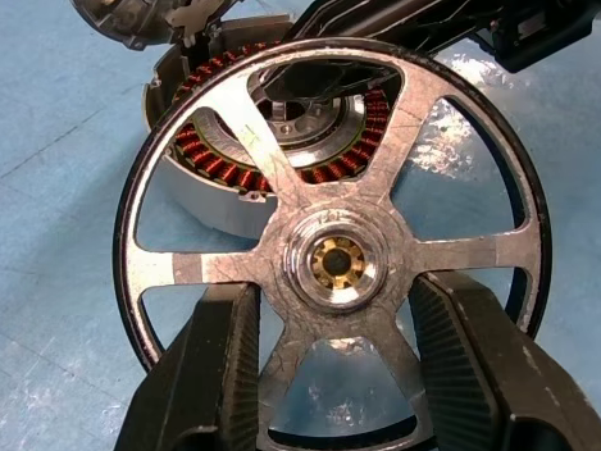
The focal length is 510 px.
Between the point at [287, 121] and the spoked rotor located at [338, 262], which is nearer the lens?
the spoked rotor located at [338, 262]
7 centimetres — is the point at [180, 40] closer than that to the camera? Write 1 for yes and 0 for no.
0
Checking: how far is the point at [431, 295] from my camera right now? A rough figure will do. Write numbers in words.
eight centimetres
